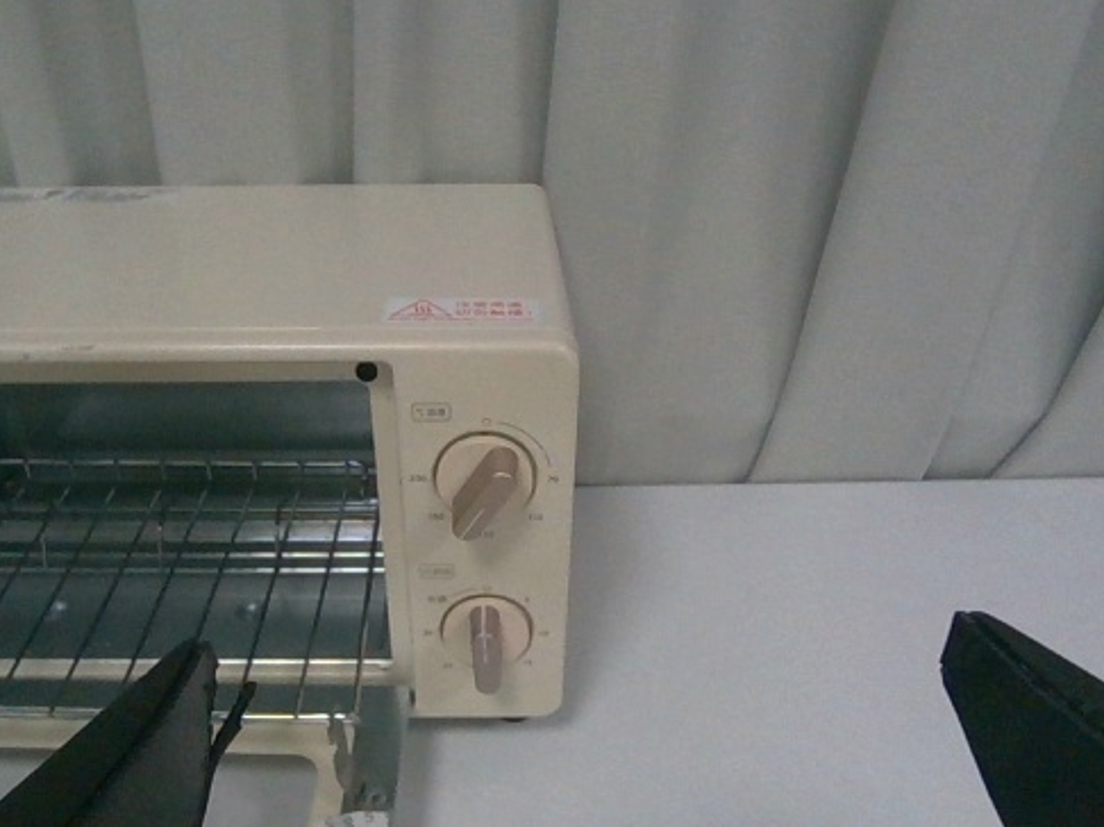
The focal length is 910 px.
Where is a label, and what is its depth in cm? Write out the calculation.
Location: (407, 307)
Opposite edges: (385, 310), (539, 310)
Span in the image = 539 − 385 = 154 px
Physical span ≈ 5.5 cm
Distance = focal length × physical span ÷ span in the image = 910 × 5.5 ÷ 154 = 32.5 cm
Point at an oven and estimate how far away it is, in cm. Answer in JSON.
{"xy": [69, 432], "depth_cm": 51.3}
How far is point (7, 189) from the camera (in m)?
0.465
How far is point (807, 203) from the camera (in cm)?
48.3
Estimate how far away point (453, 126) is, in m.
0.458
